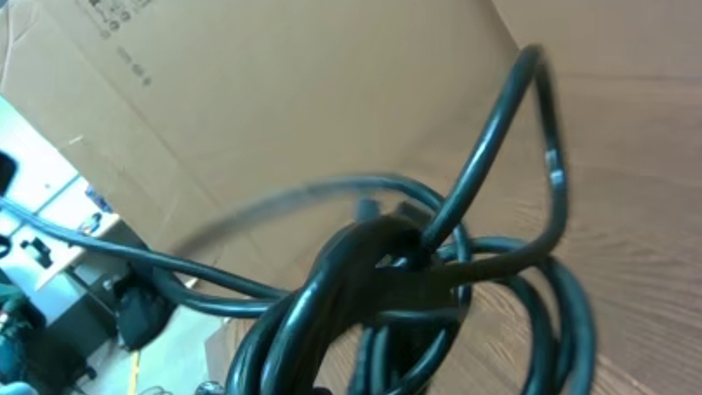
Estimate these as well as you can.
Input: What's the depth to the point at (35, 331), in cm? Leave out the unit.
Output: 312.7
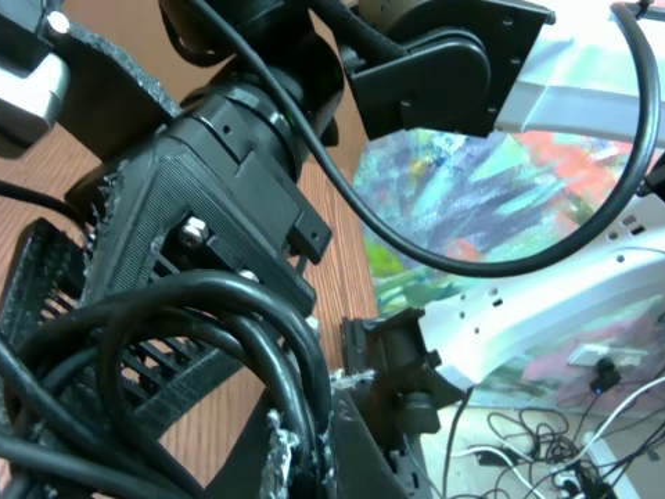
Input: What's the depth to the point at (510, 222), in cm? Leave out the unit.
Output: 104.7
